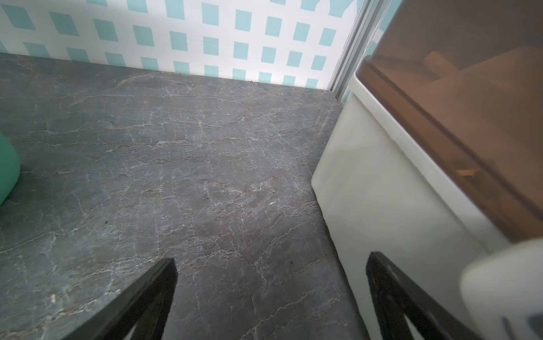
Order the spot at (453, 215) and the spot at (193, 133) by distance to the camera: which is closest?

spot at (453, 215)

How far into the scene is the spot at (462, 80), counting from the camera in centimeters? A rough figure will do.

9

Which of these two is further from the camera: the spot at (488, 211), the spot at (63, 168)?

spot at (63, 168)

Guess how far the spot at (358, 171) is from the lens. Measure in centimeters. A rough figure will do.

16

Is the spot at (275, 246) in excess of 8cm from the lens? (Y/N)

Y

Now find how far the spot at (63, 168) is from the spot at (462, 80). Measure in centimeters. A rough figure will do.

33

